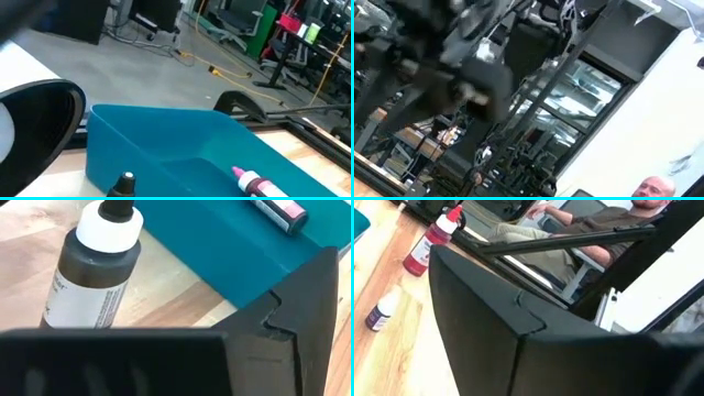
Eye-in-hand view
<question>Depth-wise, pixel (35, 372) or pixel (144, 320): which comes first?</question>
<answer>Pixel (35, 372).</answer>
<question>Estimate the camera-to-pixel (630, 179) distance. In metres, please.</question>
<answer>3.51m.</answer>
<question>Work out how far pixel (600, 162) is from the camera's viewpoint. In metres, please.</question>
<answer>3.65m.</answer>
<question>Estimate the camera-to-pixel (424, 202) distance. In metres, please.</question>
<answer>0.76m.</answer>
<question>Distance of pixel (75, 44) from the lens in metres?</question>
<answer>2.62m.</answer>
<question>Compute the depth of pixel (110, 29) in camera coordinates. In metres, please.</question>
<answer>3.17m.</answer>
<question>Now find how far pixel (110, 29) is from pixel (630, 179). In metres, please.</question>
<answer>5.13m.</answer>
